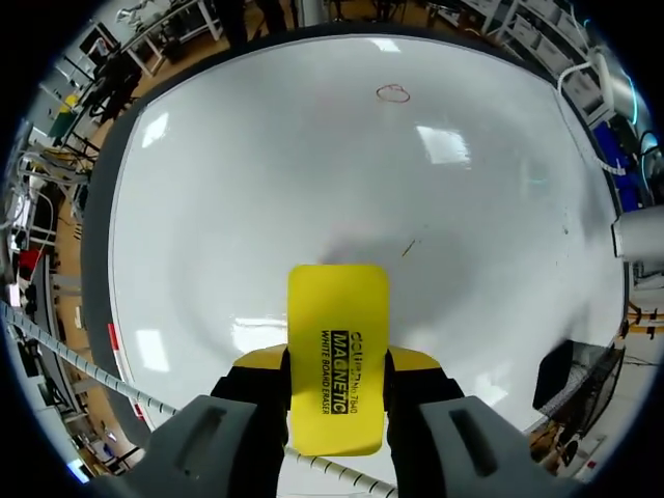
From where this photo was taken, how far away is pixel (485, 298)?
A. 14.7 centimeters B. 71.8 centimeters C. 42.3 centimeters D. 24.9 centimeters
A
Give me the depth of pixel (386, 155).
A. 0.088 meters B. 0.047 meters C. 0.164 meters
C
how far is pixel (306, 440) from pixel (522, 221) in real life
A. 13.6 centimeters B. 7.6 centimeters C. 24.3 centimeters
C
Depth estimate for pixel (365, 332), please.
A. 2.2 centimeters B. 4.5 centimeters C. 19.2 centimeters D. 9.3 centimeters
D
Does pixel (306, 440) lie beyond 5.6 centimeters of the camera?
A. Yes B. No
A
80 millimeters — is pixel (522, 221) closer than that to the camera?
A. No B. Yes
A
